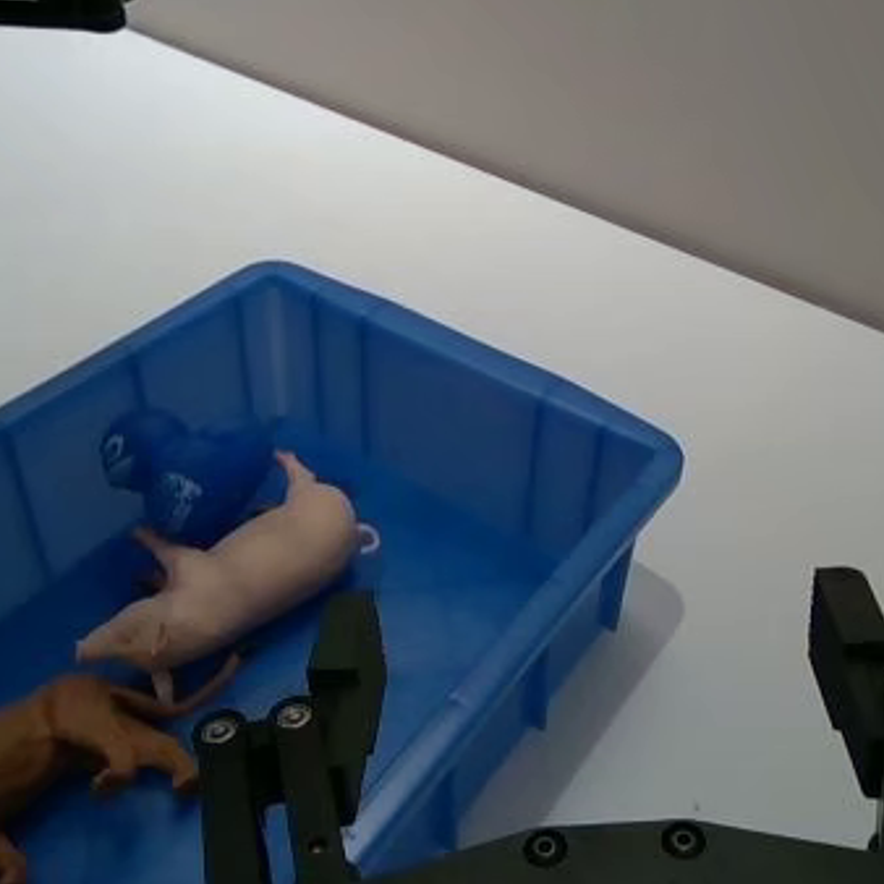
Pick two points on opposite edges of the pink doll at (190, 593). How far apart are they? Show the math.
Actual size ≈ 8.9 cm
Edges: (99, 663), (331, 485)
Size in pixels = √((331 - 99)² + (663 - 485)²) = 292 px
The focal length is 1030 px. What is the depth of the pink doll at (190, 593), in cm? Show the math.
Depth = focal length × actual size / size in pixels = 1030 × 8.9 / 292 = 31.4 cm
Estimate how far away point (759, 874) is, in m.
0.108
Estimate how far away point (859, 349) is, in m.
0.505
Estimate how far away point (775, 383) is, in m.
0.477
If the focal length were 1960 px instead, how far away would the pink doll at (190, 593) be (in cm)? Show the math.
Depth = focal length × actual size / size in pixels = 1960 × 8.9 / 292 = 59.7 cm
